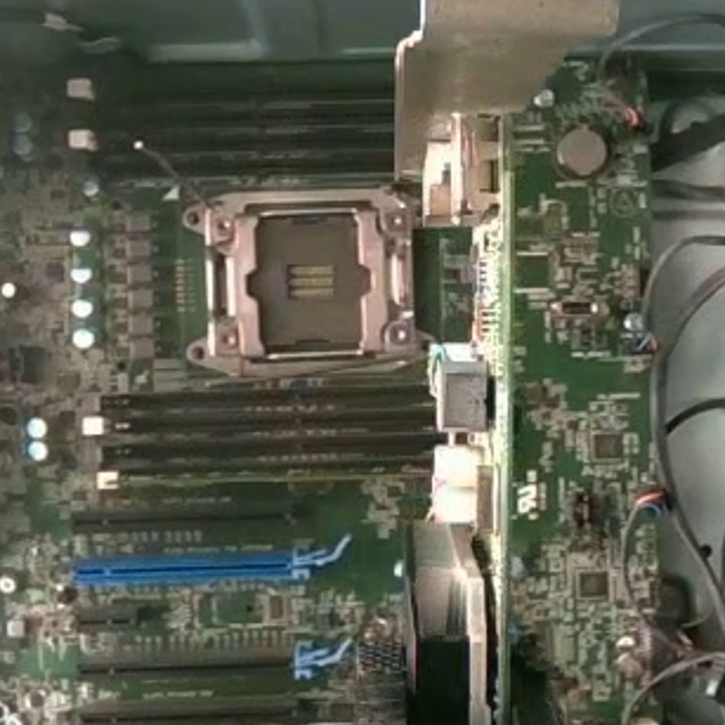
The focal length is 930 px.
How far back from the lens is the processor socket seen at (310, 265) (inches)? The processor socket seen at (310, 265) sits 15.1 in from the camera.
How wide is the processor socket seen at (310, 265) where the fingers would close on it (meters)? The processor socket seen at (310, 265) measures 0.083 m across.
